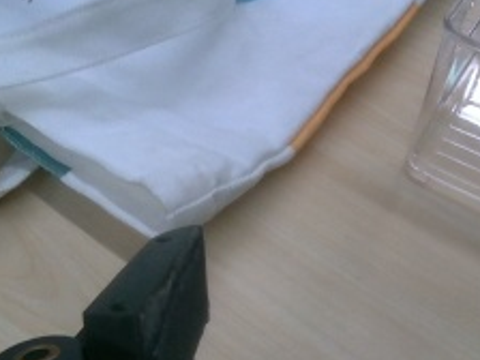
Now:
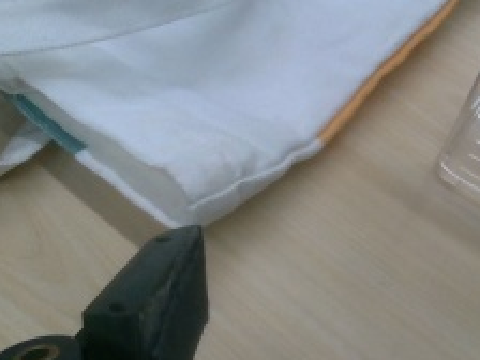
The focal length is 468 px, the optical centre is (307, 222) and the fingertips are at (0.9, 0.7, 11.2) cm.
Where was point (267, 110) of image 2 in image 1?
[239, 124]
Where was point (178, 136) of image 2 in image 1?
[156, 152]
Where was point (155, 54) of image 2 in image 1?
[132, 79]
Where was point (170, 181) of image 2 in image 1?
[148, 194]
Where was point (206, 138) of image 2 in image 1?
[182, 153]
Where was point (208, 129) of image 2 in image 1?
[184, 145]
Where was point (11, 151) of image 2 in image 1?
[2, 179]
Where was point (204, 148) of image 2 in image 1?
[180, 162]
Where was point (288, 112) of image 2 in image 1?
[260, 124]
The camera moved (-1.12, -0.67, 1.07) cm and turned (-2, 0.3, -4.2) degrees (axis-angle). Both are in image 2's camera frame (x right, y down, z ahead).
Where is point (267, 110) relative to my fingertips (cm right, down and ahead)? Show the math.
Same point in image 1: (239, 124)
Lens distortion: small
Without the rotation = (239, 124) rotated by (2, -0.3, 4.2) degrees = (244, 102)
Shift in x = 244 - 267 = -23 px
Pixels from centre = 244 - 307 = -63 px
Depth = (focal length × move right - pixels from centre × move ahead) / shift = (468 × (-1.12) - (-63) × 1.07) / (-23) = (-524.16 - (-67.41)) / (-23) = -456.75 / (-23) = 19.9 cm
Right of the camera = (x - centre x) × depth / focal length = (267 - 307) × 19.9 / 468 = -1.7 cm
Down from the camera = (y - centre y) × depth / focal length = (110 - 222) × 19.9 / 468 = -4.8 cm
From the fingertips = (right, down, depth) - fingertips = (-1.7, -4.8, 19.9) - (0.9, 0.7, 11.2) = (-2.6, -5.5, 8.7) cm
Would closing now pinch that exact spot? no
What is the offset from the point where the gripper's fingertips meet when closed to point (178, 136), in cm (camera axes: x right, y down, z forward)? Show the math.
Same point in image 1: (156, 152)
Lens distortion: small
Without the rotation = (156, 152) rotated by (2, -0.3, 4.2) degrees = (159, 124)
Shift in x = 159 - 178 = -19 px
Pixels from centre = 159 - 307 = -148 px
Depth = (focal length × move right - pixels from centre × move ahead) / shift = (468 × (-1.12) - (-148) × 1.07) / (-19) = (-524.16 - (-158.36)) / (-19) = -365.8 / (-19) = 19.3 cm
Right of the camera = (x - centre x) × depth / focal length = (178 - 307) × 19.3 / 468 = -5.3 cm
Down from the camera = (y - centre y) × depth / focal length = (136 - 222) × 19.3 / 468 = -3.5 cm
From the fingertips = (right, down, depth) - fingertips = (-5.3, -3.5, 19.3) - (0.9, 0.7, 11.2) = (-6.2, -4.2, 8.1) cm
Would closing now pinch that exact spot? no
